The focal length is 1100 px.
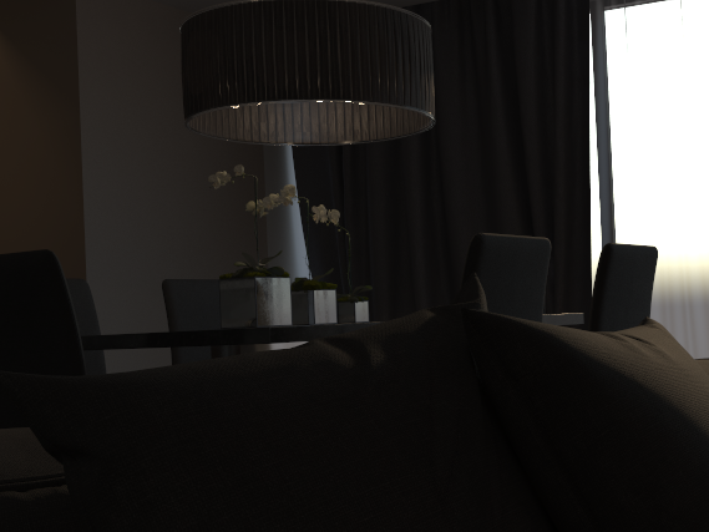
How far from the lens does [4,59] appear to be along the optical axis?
5.98 m

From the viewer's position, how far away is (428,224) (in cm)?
631

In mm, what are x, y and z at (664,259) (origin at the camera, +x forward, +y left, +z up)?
(5719, -1654, 37)

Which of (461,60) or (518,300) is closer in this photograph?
(518,300)

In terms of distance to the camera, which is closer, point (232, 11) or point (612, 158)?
point (232, 11)

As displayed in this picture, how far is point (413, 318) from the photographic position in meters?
1.01

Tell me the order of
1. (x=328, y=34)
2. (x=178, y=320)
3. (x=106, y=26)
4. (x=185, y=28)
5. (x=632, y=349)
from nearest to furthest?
1. (x=632, y=349)
2. (x=328, y=34)
3. (x=185, y=28)
4. (x=178, y=320)
5. (x=106, y=26)

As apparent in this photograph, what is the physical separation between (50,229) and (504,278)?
354 cm

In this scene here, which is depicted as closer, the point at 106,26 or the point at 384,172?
the point at 106,26

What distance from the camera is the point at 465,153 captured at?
6217 millimetres

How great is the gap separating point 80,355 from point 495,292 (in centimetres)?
99

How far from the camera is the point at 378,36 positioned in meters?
3.35

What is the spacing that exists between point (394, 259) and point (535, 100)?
1.24 metres

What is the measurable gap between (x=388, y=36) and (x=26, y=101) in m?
3.03

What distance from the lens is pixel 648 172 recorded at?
5775 mm

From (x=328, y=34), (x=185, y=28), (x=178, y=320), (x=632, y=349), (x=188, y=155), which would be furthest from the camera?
(x=188, y=155)

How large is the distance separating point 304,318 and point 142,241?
2.50m

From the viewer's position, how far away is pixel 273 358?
0.88 metres

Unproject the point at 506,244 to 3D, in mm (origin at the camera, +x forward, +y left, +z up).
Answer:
(2708, -375, 53)

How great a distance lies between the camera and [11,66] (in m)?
5.94

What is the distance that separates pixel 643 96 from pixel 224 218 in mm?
2430

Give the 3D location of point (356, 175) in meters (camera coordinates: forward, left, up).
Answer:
(6.61, -0.02, 0.54)

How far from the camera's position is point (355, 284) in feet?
21.4
